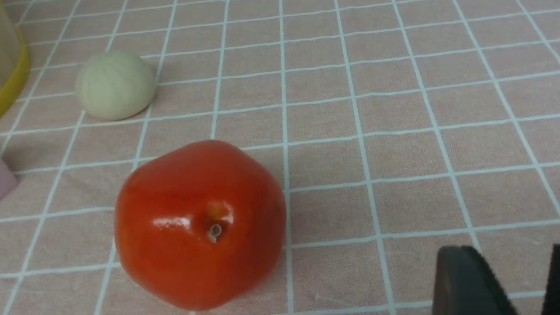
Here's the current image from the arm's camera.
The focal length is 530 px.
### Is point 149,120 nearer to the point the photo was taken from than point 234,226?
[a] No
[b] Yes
a

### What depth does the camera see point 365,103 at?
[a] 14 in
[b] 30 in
a

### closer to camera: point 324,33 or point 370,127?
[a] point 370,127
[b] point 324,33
a

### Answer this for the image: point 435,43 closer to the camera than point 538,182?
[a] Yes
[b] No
b

